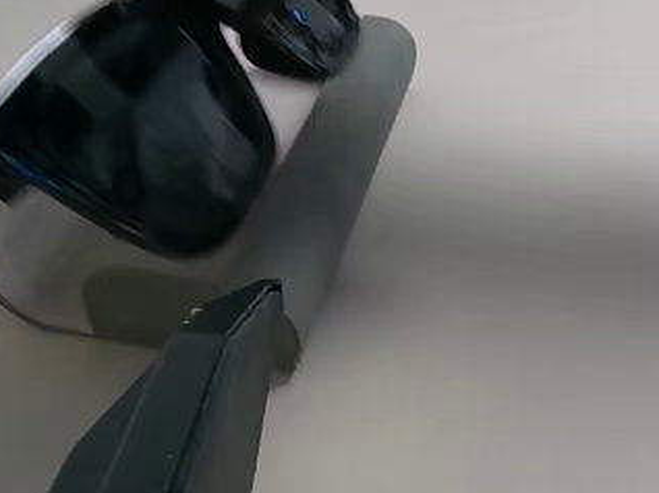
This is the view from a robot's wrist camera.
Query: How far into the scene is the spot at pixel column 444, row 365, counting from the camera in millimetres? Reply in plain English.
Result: Somewhere near 214mm.
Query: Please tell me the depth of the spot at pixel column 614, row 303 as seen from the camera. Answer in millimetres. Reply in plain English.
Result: The depth is 228mm.
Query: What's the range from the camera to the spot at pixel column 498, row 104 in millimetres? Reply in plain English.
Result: Depth: 303mm.
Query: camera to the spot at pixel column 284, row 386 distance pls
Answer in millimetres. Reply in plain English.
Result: Somewhere near 212mm.
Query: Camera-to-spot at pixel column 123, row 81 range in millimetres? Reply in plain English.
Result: I'd say 201mm.
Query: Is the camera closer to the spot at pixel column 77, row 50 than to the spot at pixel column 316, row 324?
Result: Yes.
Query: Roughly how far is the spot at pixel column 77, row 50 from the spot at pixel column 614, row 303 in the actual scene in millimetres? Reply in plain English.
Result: Looks like 154mm.
